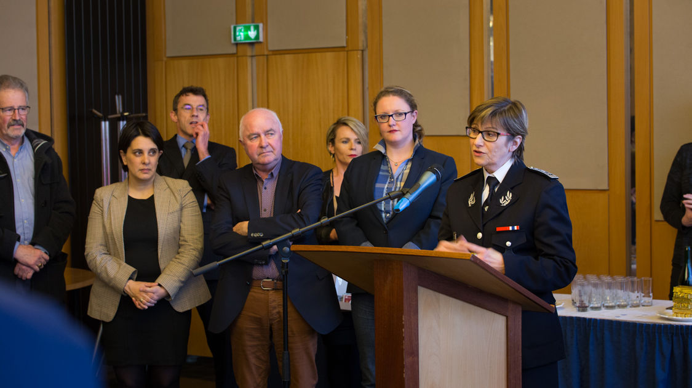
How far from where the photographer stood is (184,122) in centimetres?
416

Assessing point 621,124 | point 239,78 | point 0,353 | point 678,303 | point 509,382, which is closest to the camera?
point 0,353

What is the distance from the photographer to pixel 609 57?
4.80 metres

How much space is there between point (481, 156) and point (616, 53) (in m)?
3.07

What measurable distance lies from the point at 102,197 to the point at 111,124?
6.72ft

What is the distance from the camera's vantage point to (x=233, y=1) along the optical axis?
5.83 meters

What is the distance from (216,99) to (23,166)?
2654 mm

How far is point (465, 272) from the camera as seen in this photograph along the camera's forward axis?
167cm

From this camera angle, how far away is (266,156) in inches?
121

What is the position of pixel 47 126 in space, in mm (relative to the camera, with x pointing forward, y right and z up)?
(4691, -2195, 495)

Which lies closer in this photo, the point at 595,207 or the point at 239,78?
the point at 595,207

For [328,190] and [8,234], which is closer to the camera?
[8,234]

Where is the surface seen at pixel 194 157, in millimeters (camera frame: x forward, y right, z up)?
(4082, -967, 230)

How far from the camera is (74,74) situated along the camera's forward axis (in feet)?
16.0

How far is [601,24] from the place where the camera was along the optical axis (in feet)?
15.7

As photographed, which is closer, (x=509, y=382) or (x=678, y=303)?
(x=509, y=382)

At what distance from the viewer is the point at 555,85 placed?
16.2 feet

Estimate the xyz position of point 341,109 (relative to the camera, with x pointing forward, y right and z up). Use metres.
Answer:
(5.66, -0.04, 0.75)

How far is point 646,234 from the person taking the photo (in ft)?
15.6

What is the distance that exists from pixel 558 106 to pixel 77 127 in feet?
12.1

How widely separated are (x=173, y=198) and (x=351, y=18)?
2.88 meters

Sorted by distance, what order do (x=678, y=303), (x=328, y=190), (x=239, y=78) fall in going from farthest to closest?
(x=239, y=78) > (x=328, y=190) > (x=678, y=303)

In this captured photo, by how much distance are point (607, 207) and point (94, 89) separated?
4.08m
